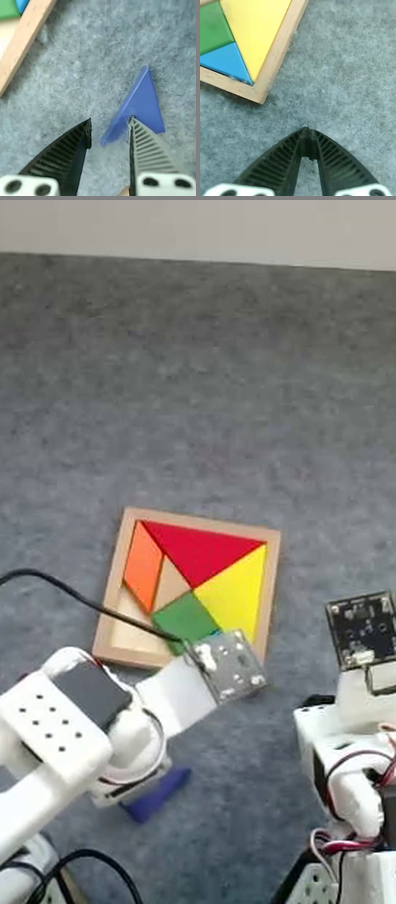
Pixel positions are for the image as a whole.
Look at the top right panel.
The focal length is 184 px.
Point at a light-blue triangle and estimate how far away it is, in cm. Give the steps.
Pixel: (225, 61)
Edge pixels: (221, 73), (233, 42)
Size in pixels = sqrt((233 - 221)^2 + (73 - 42)^2) = 33 px
Actual size: about 2.4 cm
Depth = focal length * actual size / size in pixels = 184 * 2.4 / 33 = 13.4 cm
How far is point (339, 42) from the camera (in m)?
0.146
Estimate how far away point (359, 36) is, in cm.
14.8
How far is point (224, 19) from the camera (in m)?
0.134
